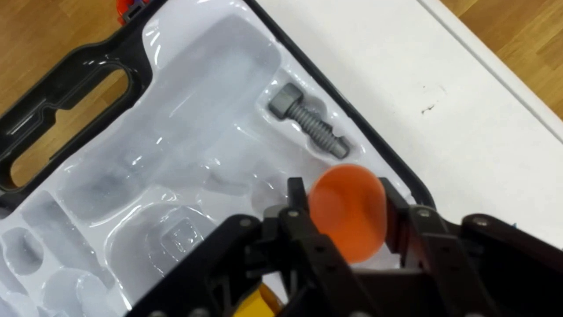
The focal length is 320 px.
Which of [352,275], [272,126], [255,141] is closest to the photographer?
[352,275]

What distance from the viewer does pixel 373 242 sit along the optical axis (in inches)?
5.99

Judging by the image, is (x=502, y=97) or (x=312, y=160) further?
(x=502, y=97)

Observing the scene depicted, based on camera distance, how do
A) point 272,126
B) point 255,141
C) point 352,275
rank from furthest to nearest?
point 255,141 → point 272,126 → point 352,275

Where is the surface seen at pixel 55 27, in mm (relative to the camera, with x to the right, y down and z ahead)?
(-246, -144, 351)

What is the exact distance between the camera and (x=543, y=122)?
0.764 feet

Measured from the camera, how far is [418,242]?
10.6cm

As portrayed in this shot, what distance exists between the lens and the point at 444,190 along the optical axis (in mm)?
241

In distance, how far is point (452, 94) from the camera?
237mm

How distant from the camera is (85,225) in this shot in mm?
190

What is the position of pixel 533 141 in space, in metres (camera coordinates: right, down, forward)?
(0.183, -0.014, 0.235)

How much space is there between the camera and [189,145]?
225mm

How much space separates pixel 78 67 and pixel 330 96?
15.6 centimetres

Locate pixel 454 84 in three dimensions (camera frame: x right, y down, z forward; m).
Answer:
(0.126, -0.055, 0.237)

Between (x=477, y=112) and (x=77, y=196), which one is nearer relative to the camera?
(x=77, y=196)

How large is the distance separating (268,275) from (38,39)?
363mm

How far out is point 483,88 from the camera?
0.236 m

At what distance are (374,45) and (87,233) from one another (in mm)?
228

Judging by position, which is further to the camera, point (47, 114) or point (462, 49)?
point (462, 49)

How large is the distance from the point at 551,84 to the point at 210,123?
350mm

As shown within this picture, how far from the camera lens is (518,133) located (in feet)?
0.772
